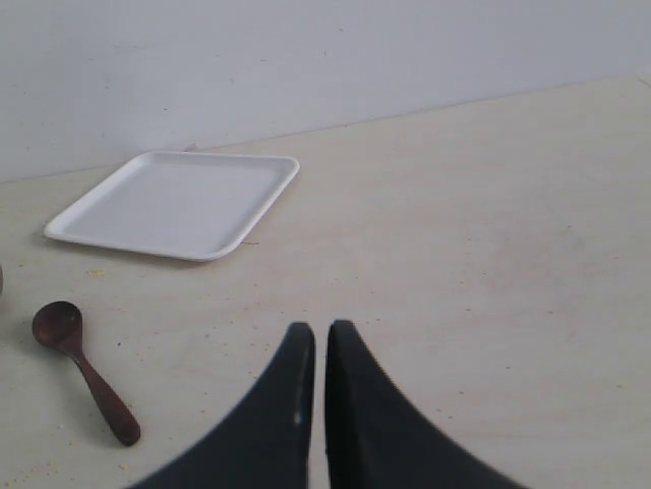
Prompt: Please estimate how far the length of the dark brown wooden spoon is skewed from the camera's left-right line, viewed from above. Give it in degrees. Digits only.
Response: 43

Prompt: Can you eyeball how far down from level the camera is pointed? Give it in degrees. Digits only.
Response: 37

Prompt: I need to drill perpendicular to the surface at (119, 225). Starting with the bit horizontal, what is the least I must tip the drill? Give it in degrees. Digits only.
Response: 89

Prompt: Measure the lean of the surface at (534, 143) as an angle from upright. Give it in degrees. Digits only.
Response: 90

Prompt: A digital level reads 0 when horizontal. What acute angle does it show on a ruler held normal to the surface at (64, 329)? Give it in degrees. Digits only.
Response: 81

